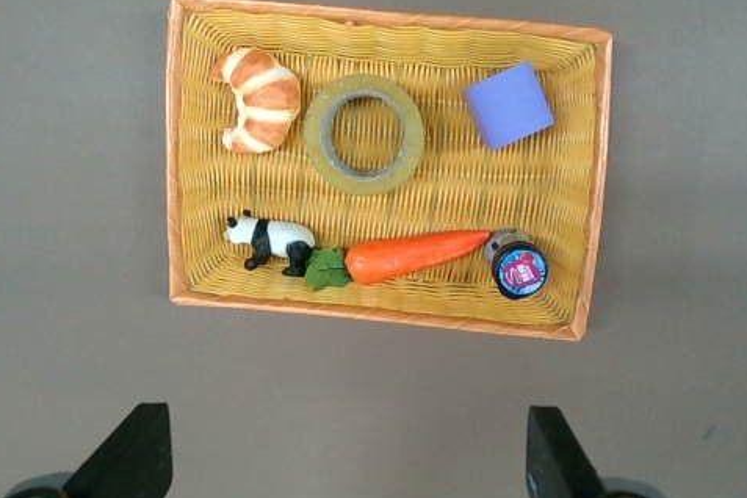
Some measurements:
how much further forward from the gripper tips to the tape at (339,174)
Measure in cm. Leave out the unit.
41.7

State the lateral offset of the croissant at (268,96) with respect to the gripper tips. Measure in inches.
left 3.9

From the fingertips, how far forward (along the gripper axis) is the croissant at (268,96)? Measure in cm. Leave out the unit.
40.9

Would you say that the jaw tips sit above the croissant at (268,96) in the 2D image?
no

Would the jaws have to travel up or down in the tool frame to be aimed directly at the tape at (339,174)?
up

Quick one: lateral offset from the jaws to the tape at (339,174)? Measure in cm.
left 3.6

